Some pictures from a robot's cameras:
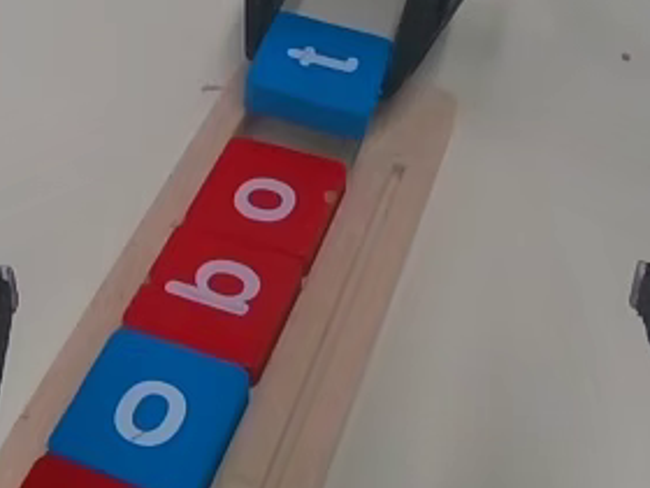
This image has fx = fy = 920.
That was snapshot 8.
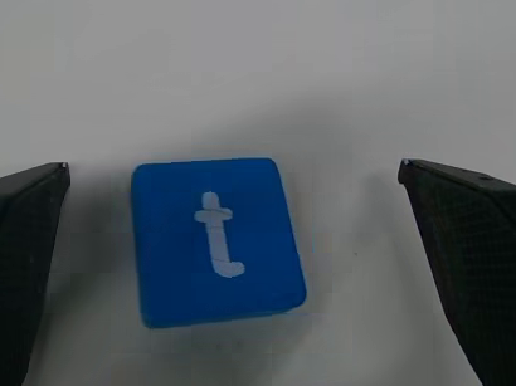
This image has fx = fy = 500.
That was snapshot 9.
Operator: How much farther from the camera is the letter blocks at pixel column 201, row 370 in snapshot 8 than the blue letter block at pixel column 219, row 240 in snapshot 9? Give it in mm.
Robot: 81 mm.
